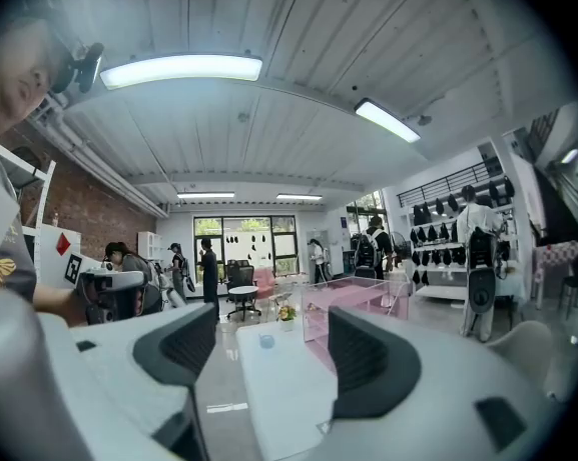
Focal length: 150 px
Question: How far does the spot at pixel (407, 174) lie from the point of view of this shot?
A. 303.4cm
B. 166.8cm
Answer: A.

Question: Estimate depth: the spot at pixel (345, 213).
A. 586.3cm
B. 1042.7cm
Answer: A.

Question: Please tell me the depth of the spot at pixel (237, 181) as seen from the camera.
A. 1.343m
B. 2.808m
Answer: B.

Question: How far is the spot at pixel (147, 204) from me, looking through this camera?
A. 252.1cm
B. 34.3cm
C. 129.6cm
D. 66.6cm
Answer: A.

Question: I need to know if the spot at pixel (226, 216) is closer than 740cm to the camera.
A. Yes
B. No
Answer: A.

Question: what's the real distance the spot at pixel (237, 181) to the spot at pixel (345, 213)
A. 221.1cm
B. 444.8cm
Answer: B.

